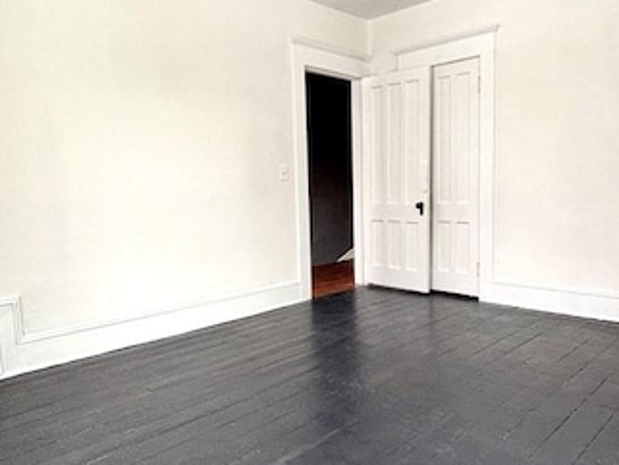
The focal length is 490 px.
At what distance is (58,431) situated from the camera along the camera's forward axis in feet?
7.79

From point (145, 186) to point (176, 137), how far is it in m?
0.44

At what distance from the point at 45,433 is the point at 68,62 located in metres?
2.21

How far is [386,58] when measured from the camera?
16.4 ft

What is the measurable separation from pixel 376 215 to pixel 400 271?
2.14 feet

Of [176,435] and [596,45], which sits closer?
[176,435]

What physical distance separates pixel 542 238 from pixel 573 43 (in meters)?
1.56

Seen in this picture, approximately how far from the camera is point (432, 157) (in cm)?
468

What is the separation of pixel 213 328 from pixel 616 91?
3551mm

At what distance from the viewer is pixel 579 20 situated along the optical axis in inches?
139

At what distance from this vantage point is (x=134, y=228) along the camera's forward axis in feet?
11.8

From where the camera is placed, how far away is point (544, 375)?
2.62 meters

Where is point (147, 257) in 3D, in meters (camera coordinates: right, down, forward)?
(-1.14, 0.18, 3.67)

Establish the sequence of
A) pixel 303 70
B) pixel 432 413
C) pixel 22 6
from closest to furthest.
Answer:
pixel 432 413, pixel 22 6, pixel 303 70

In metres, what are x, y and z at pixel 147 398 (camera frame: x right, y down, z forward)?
(-0.83, 0.88, 2.68)

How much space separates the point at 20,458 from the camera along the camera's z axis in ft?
7.10

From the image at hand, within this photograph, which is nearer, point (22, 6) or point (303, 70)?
point (22, 6)

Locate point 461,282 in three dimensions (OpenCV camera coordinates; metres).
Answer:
(1.49, 0.48, 4.51)

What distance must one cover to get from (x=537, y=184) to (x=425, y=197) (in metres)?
1.09

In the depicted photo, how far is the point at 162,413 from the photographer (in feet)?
8.13

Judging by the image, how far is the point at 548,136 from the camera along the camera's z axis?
12.4 feet

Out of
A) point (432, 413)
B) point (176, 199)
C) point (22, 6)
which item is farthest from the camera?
point (176, 199)

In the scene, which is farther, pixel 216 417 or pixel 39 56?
pixel 39 56
